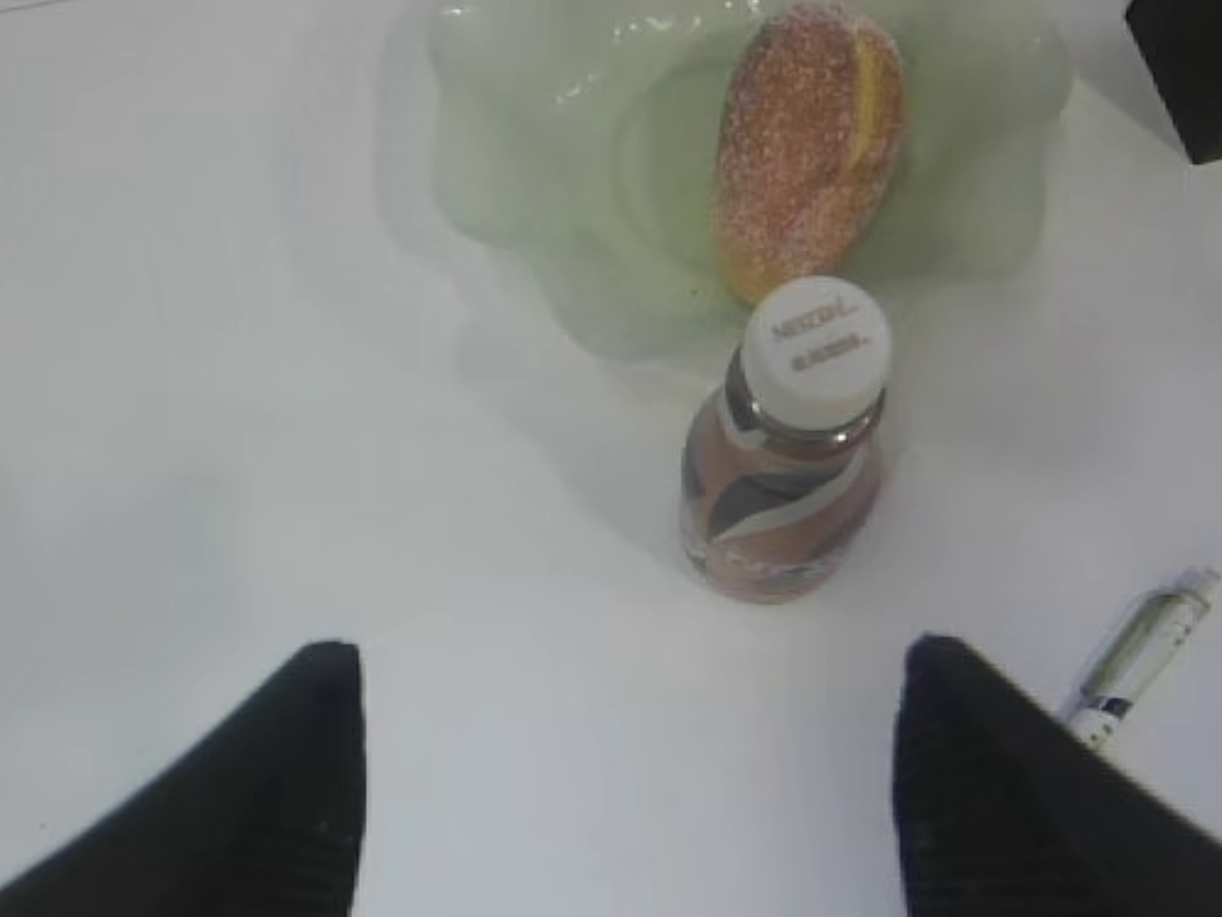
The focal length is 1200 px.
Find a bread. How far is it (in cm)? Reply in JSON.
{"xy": [812, 121], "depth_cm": 39.6}
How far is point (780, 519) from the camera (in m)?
0.318
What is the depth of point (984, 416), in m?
0.425
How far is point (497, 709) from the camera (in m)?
0.395
